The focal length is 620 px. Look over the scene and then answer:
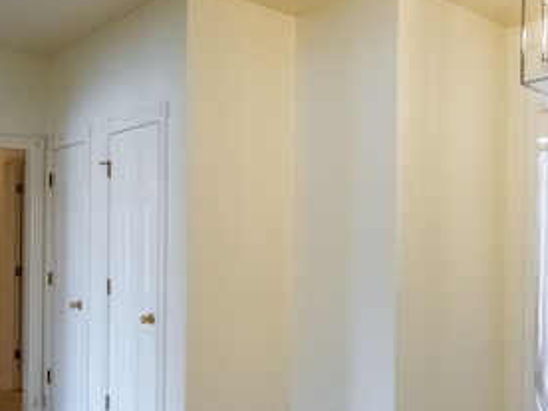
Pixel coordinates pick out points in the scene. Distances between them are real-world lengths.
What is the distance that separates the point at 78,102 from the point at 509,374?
354cm

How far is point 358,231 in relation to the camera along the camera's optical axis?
3.52 meters

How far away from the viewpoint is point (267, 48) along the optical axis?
3.90m

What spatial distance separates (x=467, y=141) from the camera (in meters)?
3.79

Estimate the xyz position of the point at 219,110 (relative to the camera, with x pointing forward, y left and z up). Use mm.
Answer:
(3646, 305, 532)

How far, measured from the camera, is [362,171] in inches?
139

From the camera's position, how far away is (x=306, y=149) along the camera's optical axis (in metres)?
3.88

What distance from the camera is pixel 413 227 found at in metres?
3.42

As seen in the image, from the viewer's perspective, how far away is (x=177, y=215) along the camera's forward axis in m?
3.55

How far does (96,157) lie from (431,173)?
7.46 ft

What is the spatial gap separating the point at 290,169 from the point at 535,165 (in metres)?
1.53

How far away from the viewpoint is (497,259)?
394cm

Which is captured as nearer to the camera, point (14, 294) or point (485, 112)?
point (485, 112)

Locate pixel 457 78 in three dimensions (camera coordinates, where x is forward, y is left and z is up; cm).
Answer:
(375, -110, 74)

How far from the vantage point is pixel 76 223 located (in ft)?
15.1

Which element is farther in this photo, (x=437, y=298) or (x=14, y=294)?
(x=14, y=294)

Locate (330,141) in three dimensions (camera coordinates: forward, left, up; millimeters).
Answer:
(3734, -341, 366)

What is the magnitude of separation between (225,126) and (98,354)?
185 centimetres

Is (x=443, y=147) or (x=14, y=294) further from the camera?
(x=14, y=294)

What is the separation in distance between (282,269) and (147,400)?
1139 mm

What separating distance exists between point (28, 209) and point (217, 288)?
221 centimetres
